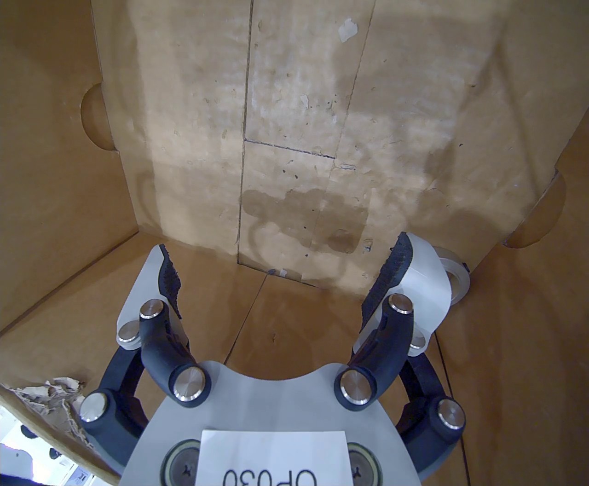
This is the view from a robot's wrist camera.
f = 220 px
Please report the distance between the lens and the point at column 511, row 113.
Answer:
0.325 m
